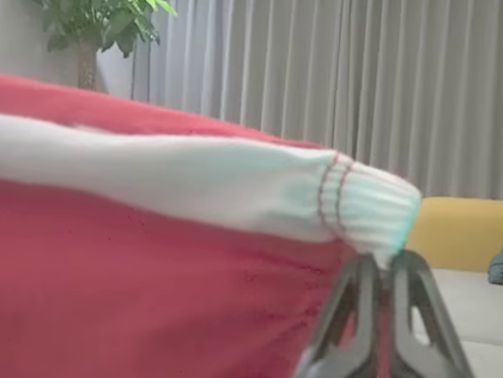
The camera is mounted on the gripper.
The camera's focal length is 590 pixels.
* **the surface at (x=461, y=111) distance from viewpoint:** 135 in
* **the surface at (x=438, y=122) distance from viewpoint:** 137 in
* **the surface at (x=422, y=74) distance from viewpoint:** 139 in
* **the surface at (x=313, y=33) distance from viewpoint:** 150 in
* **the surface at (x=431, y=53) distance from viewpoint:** 138 in
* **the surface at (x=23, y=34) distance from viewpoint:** 135 in
